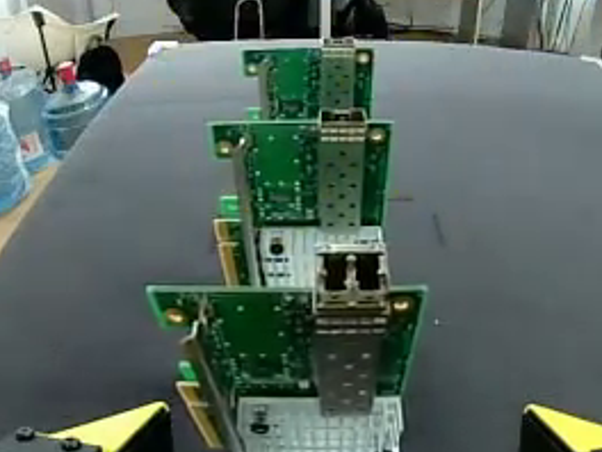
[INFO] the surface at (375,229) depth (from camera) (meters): 0.190
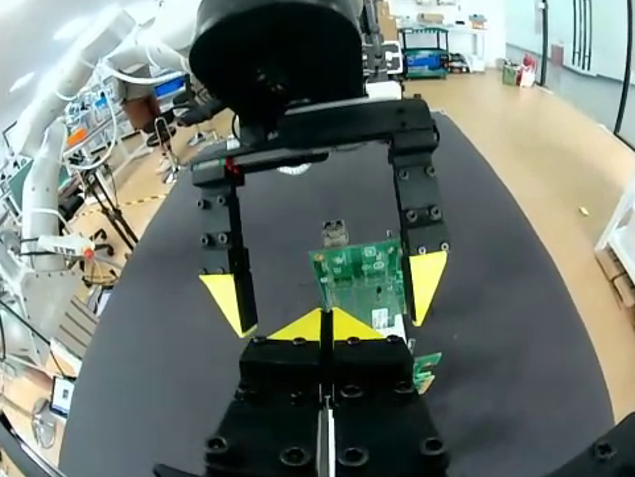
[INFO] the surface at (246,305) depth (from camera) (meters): 0.156
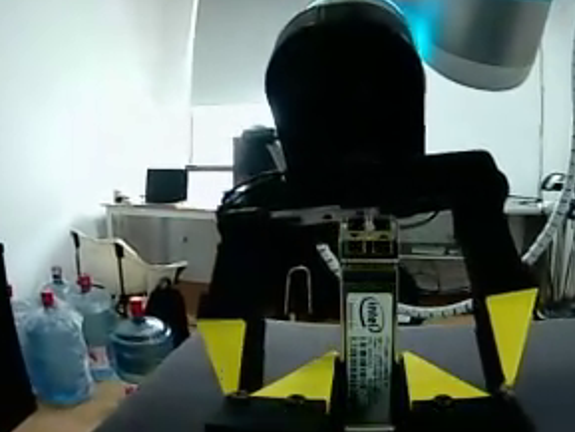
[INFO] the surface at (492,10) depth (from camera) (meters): 0.239
